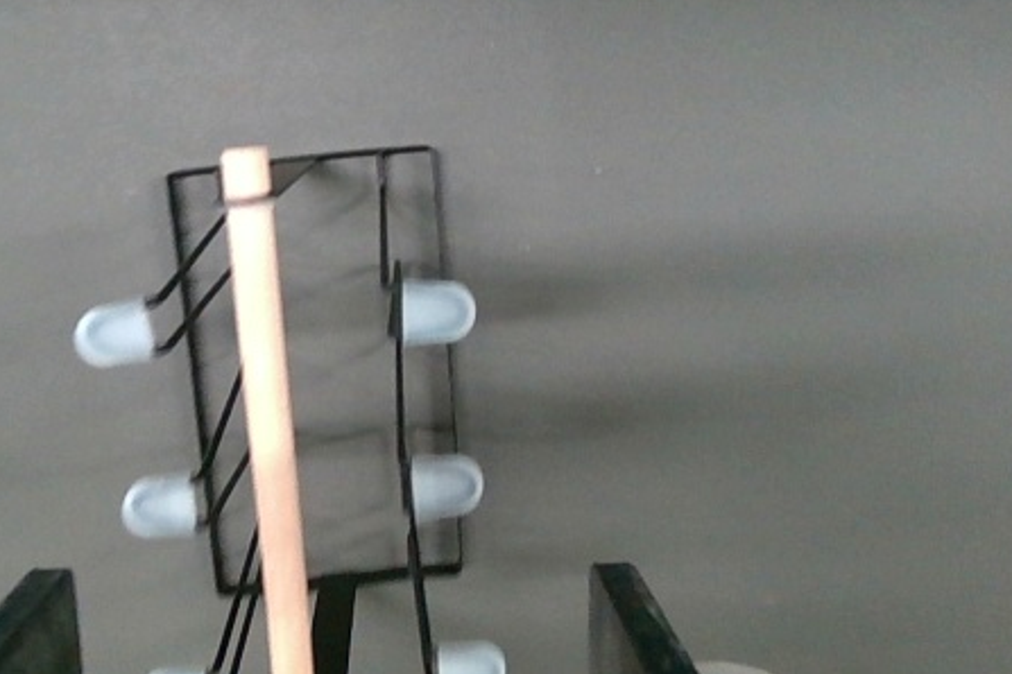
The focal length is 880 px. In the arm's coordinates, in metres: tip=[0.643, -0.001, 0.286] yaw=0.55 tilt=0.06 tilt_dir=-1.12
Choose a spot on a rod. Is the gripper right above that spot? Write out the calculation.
Rod: pixel (266, 467)
Where the gripper would land: (375, 329)
Offset right in the image ≈ -0.027 m
Offset up in the image ≈ -0.004 m
Image right, in the arm's axes = (cos(yaw), sin(yaw)) = (cos(0.55), sin(0.55)) = (0.853, 0.523)
Image up, in the arm's axes = (-sin(yaw), cos(yaw)) = (-0.523, 0.853)
Move = offset right × image right + offset up × image up = -0.027 × (0.853, 0.523) + (-0.004) × (-0.523, 0.853) = (-0.021, -0.018) m
Target = tip + move = (0.643, -0.001) + (-0.021, -0.018) = (0.622, -0.019) m
Distance to move = √((-0.021)² + (-0.018)²) = 0.028 m
Lined up (within 0.02 m)? 0.028 ≥ 0.02, so no
